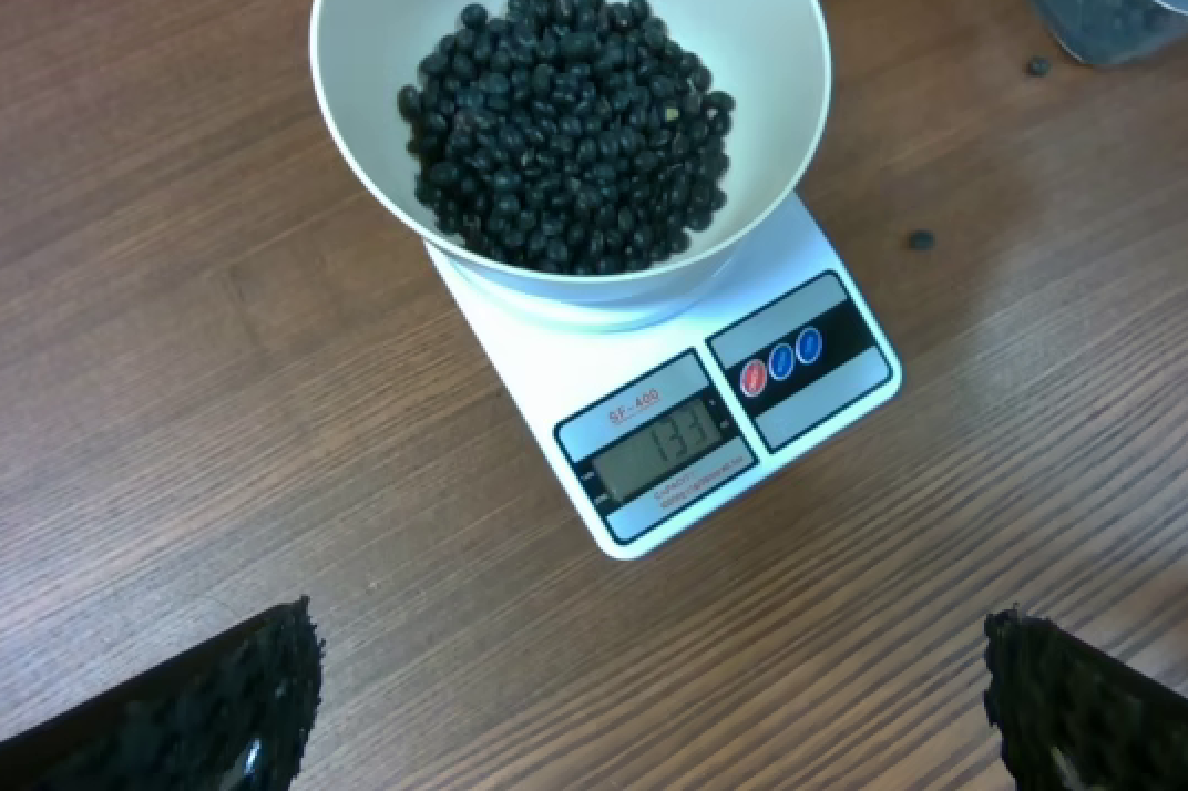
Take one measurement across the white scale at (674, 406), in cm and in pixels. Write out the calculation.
True size ≈ 15.1 cm
Opposite edges: (520, 409), (822, 232)
Size in pixels = √((822 − 520)² + (409 − 232)²) = 350 px
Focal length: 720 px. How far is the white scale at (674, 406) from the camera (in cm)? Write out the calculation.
Depth = focal length × true size ÷ size in pixels = 720 × 15.1 ÷ 350 = 31.1 cm
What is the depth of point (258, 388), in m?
0.295
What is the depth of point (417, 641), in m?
0.283
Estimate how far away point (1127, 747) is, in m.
0.072
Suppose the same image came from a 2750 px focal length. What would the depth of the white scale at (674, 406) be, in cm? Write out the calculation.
Depth = focal length × true size ÷ size in pixels = 2750 × 15.1 ÷ 350 = 118.6 cm
